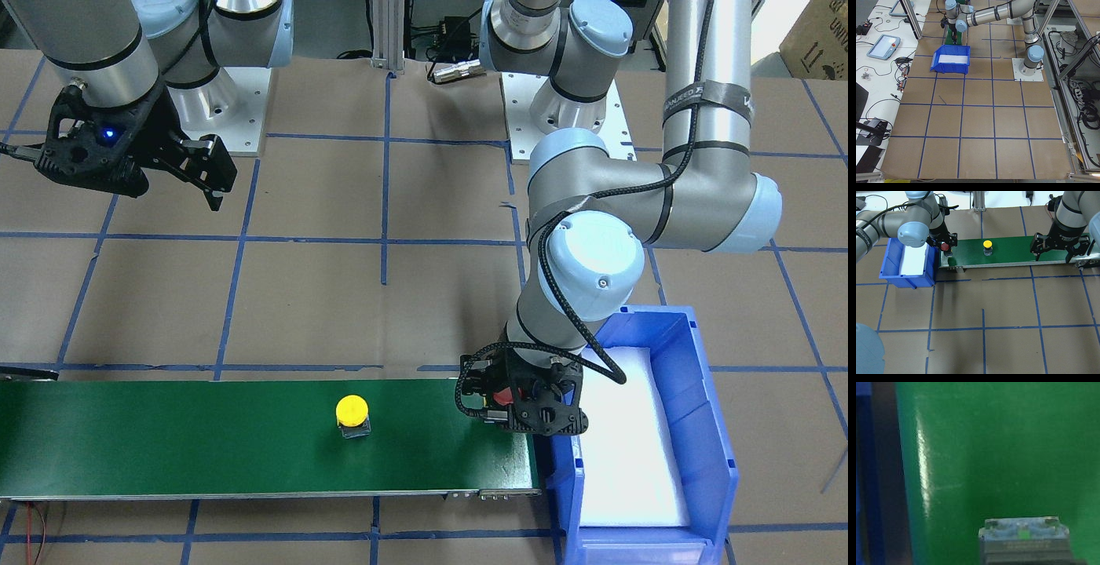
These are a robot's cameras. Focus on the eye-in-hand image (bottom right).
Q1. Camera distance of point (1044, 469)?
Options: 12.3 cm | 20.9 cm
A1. 20.9 cm

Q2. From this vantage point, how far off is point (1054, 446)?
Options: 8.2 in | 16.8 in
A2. 8.2 in

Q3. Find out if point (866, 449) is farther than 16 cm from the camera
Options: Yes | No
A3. Yes

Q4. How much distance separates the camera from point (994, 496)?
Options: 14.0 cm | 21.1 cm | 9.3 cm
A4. 21.1 cm

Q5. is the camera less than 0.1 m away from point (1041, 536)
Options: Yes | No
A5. No

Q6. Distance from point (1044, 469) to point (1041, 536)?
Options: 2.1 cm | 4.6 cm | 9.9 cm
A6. 4.6 cm

